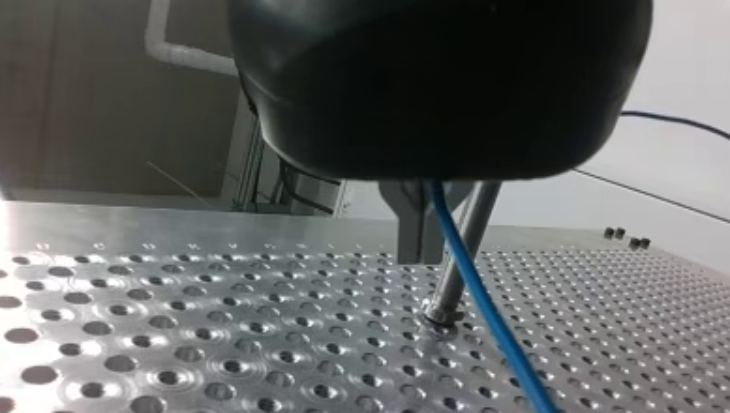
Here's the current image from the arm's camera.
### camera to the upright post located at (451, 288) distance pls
About 24.7 centimeters.

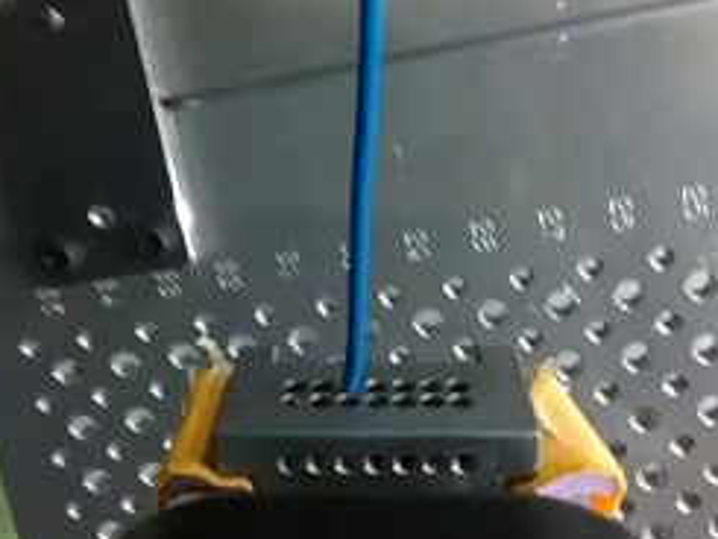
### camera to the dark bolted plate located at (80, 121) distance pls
About 26.5 centimeters.

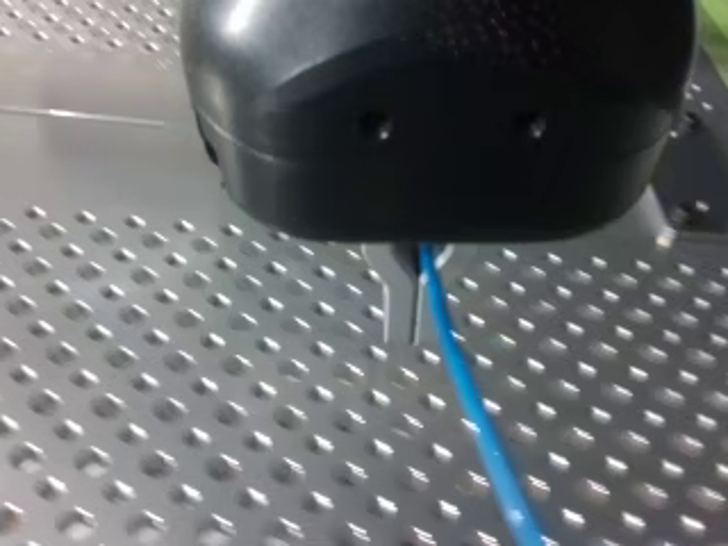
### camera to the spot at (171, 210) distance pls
About 29.9 centimeters.

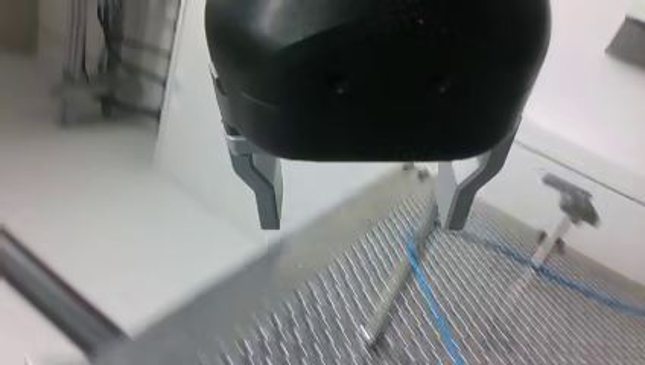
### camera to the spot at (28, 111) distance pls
About 183.7 centimeters.

